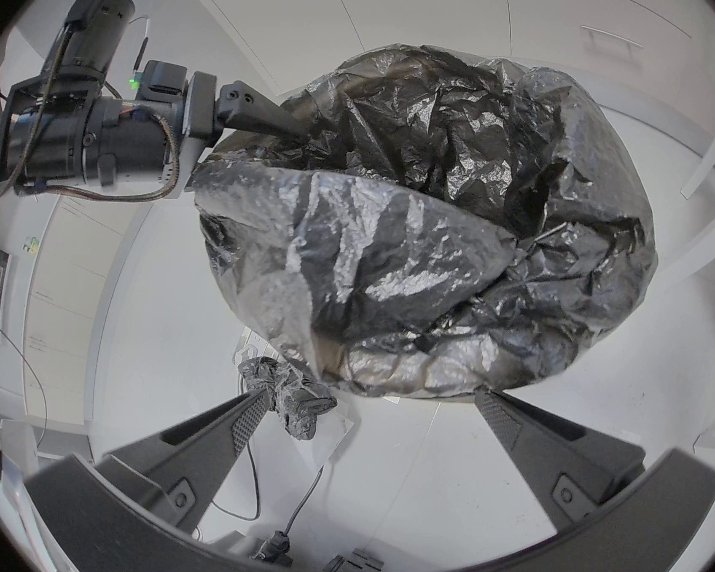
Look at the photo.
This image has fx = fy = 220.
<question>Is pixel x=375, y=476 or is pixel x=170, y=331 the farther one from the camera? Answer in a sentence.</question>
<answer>The farther one is pixel x=170, y=331.</answer>
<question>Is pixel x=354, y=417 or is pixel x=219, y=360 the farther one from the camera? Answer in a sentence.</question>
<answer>The farther one is pixel x=219, y=360.</answer>
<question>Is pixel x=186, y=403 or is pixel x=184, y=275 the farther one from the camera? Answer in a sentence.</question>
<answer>The farther one is pixel x=184, y=275.</answer>
